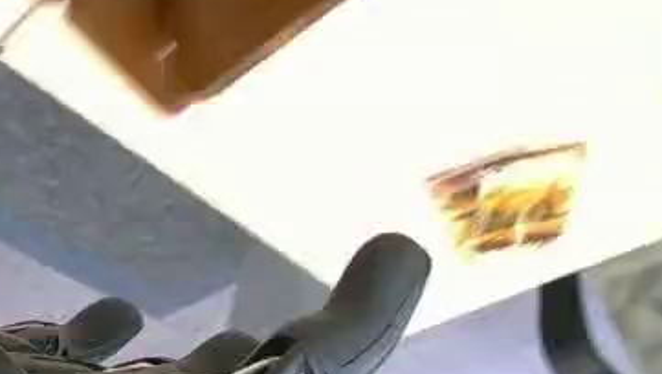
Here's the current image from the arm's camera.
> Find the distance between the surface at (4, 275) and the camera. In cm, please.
185.0 cm
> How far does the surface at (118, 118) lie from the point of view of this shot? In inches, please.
13.9 in
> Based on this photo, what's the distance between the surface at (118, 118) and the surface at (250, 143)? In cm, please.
6.6 cm
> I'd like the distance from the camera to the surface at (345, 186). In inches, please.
16.7 in
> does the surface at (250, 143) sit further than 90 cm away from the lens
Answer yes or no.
No
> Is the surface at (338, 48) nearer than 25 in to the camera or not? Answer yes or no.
Yes
